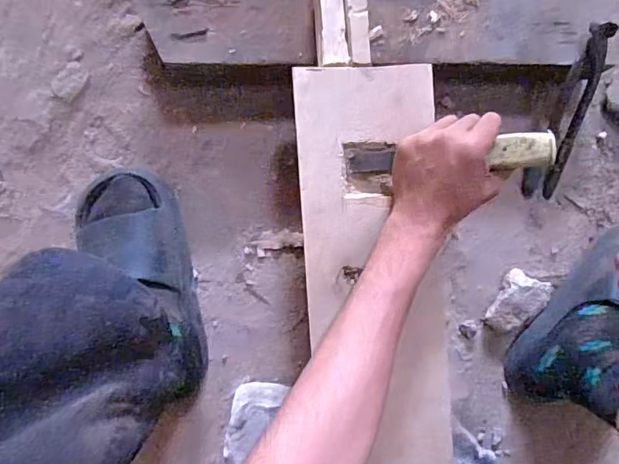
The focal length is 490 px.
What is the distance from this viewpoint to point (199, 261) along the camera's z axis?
0.60 m

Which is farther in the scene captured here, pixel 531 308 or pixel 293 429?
pixel 531 308

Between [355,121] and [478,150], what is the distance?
12.4 cm

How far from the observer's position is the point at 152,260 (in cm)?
52.1

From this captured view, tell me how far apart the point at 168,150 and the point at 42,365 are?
297 millimetres

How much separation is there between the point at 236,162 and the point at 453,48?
282 millimetres

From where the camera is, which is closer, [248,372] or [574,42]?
[574,42]

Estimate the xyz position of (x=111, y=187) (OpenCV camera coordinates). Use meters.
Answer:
(-0.207, -0.048, 0.545)

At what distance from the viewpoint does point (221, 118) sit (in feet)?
1.91

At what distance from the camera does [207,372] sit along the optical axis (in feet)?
2.00

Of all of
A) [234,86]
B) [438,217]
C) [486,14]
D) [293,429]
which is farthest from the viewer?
[234,86]

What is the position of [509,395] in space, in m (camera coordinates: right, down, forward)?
(0.260, 0.210, 0.615)

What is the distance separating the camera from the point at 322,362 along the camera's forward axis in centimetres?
35.3

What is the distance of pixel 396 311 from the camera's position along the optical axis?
388 mm

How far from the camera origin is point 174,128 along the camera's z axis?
1.911ft

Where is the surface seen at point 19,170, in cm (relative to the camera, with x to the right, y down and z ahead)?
(-31.4, -6.9, 57.1)

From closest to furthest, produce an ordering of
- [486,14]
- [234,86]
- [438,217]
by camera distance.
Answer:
[438,217] < [486,14] < [234,86]

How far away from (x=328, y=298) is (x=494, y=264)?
0.25 metres

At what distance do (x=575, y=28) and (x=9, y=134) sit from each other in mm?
631

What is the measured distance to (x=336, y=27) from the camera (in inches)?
17.97

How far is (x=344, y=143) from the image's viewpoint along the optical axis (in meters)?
0.47

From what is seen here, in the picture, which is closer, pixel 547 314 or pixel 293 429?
pixel 293 429

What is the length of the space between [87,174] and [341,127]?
31.0cm
